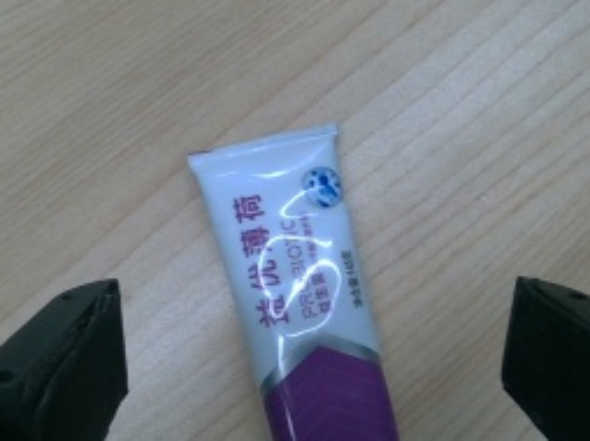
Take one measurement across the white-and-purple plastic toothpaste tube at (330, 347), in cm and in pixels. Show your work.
Physical size: about 3.5 cm
Edge pixels: (254, 363), (377, 338)
Size in the image = sqrt((377 - 254)^2 + (363 - 338)^2) = 126 px
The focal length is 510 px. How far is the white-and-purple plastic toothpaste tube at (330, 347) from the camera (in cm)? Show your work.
Distance = focal length * physical size / size in the image = 510 * 3.5 / 126 = 14.2 cm
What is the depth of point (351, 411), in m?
0.134
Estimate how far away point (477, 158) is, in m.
0.153
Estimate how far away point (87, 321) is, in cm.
8.3
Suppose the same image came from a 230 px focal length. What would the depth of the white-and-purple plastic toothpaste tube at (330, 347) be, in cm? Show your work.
Distance = focal length * physical size / size in the image = 230 * 3.5 / 126 = 6.4 cm
